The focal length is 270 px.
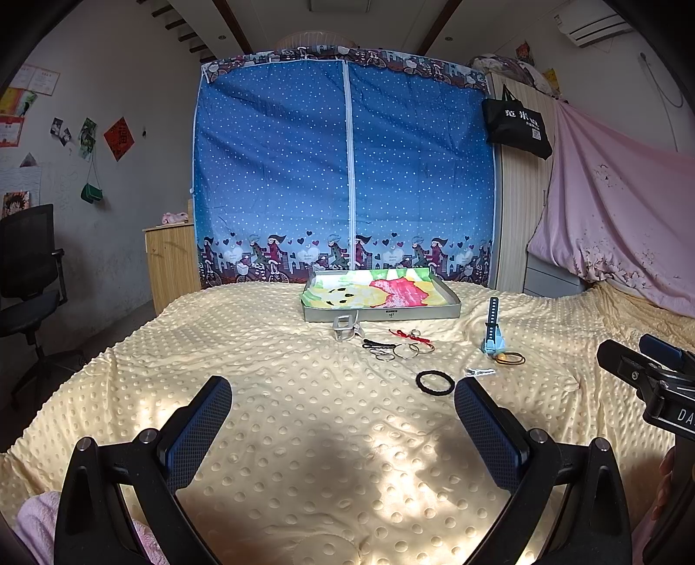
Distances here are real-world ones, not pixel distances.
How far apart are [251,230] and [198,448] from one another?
121.7 centimetres

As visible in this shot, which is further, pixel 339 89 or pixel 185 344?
pixel 339 89

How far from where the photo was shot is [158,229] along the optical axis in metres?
1.309

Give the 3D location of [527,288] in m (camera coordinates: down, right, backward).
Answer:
(-0.085, 1.097, -1.315)

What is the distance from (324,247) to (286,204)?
26.2cm

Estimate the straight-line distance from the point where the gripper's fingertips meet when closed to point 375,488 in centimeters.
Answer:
15.7

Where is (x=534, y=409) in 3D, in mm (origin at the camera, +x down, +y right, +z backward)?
(150, 269, -283)

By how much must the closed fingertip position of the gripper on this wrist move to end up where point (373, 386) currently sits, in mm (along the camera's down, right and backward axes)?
(78, 42, -220)

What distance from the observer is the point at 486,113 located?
3.266ft

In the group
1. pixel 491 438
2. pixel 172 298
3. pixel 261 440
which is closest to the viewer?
pixel 491 438

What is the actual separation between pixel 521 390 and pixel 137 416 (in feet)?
1.766

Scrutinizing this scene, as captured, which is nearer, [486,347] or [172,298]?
[486,347]

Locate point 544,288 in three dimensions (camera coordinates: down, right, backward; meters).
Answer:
(-0.082, 1.111, -1.176)

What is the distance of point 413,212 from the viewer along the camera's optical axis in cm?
115.0

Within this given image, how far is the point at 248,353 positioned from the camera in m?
0.412

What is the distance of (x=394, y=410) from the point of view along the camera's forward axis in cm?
30.9

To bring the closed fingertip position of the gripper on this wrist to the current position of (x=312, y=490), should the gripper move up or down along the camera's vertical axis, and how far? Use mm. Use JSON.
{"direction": "down", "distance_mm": 135}

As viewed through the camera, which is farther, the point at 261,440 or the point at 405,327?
the point at 405,327

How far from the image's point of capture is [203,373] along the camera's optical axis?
13.82 inches

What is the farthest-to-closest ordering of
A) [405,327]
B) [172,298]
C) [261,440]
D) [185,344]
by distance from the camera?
[172,298]
[405,327]
[185,344]
[261,440]

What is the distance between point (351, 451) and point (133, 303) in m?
2.621

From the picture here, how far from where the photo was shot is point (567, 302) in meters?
0.676

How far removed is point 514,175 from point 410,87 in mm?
745

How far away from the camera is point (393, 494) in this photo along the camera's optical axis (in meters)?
0.195

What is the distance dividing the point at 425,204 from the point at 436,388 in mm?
1013

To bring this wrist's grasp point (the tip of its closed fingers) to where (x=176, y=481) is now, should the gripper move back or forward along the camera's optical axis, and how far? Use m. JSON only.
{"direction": "back", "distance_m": 0.075}

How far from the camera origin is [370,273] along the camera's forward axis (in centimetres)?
77.6
